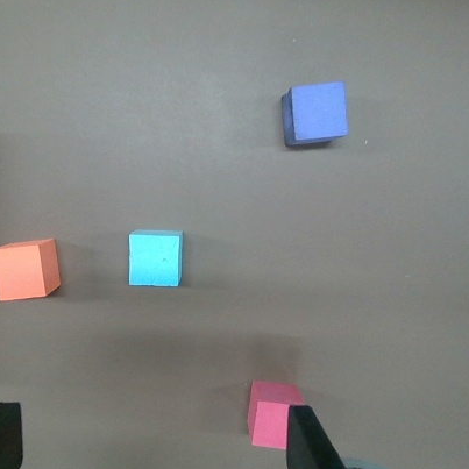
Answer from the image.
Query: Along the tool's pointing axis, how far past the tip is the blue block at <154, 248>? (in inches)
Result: 14
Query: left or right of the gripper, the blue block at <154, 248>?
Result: left
